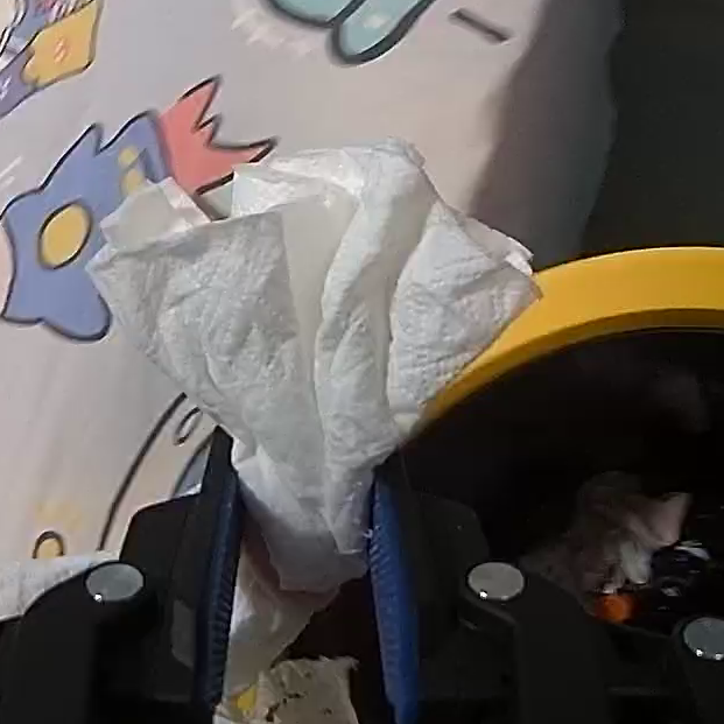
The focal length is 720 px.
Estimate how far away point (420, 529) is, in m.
0.089
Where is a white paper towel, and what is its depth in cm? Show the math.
Position in the image: (318, 309)
Edges: (202, 412), (489, 227)
Size in the image = √((489 − 202)² + (412 − 227)²) = 341 px
True size ≈ 5.0 cm
Depth = focal length × true size / size in the image = 720 × 5.0 / 341 = 10.6 cm
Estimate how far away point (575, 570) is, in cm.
34.2
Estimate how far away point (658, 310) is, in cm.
19.3
